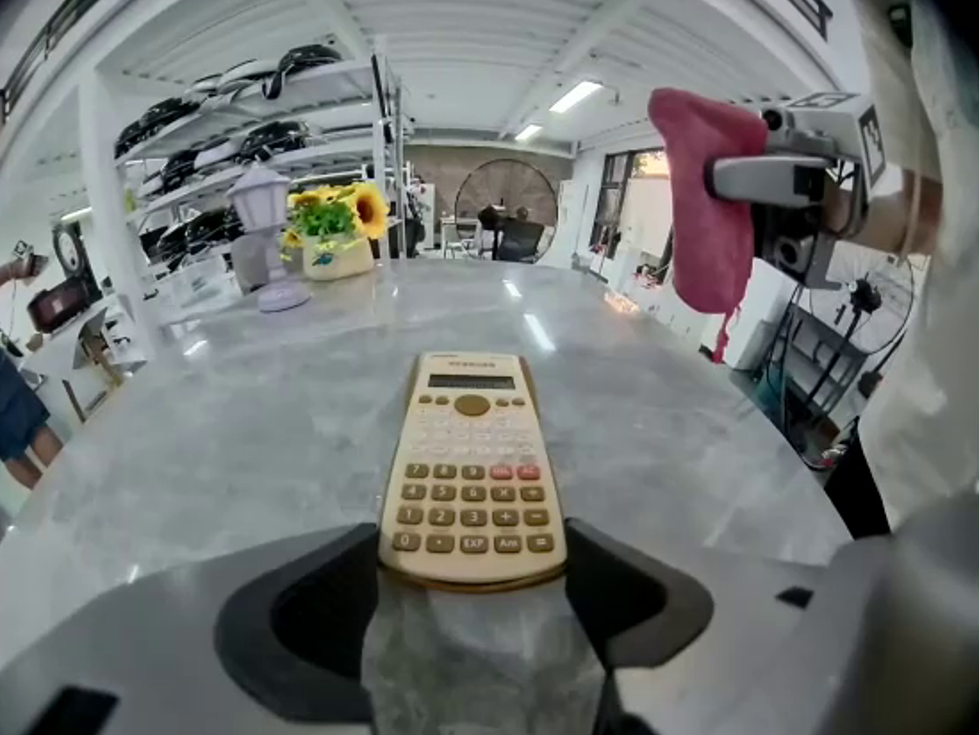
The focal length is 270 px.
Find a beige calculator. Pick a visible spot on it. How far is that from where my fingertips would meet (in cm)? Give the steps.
Where the fingertips would meet: at (487, 517), depth ≈ 11.0 cm
Beige calculator: at (471, 511), depth ≈ 10.5 cm
Forward = object depth - fingertip depth = 10.5 - 11.0 = -0.5 cm
Right of the fingertips ≈ -0.7 cm
Down from the fingertips ≈ -0.5 cm
Total distance = √(forward² + right² + down²) = √((-0.5)² + (-0.7)² + (-0.5)²) = 1.0 cm
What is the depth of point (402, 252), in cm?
183.5
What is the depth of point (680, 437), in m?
0.17
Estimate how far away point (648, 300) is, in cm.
295.8
